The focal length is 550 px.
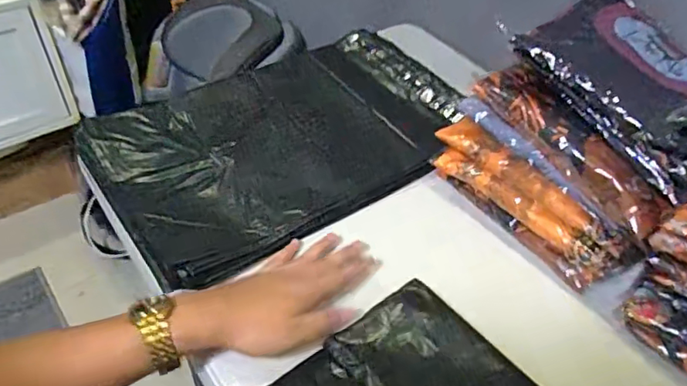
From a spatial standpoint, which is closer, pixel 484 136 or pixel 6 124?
pixel 484 136

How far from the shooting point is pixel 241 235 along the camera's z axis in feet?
2.023

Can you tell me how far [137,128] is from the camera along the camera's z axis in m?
0.713

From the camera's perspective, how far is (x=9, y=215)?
63.38 inches

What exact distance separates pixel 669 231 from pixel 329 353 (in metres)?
0.318

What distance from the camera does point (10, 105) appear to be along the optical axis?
51.80 inches

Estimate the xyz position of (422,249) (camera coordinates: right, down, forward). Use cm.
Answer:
(9.2, 6.6, 64.1)

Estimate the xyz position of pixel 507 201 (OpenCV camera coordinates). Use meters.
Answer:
(0.184, 0.009, 0.618)

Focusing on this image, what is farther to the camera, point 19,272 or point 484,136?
point 19,272

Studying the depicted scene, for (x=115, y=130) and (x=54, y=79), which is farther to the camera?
(x=54, y=79)

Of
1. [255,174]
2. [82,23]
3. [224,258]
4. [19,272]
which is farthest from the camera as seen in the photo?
[19,272]

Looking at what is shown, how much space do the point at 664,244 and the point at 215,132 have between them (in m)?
0.523

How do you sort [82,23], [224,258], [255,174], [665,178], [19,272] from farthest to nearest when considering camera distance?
[19,272]
[82,23]
[255,174]
[224,258]
[665,178]

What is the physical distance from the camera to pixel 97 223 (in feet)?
4.597

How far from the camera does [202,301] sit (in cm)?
47.8

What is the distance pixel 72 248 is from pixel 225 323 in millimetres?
1273

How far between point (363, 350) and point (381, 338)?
21 mm

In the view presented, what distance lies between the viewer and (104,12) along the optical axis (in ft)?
4.177

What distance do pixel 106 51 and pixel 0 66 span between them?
0.230 metres

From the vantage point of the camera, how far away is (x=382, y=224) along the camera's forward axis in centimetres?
65.8

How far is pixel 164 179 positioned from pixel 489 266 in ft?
1.291

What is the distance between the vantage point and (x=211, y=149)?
0.699 metres

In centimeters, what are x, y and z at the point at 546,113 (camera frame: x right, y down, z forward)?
(21.0, -8.3, 57.2)
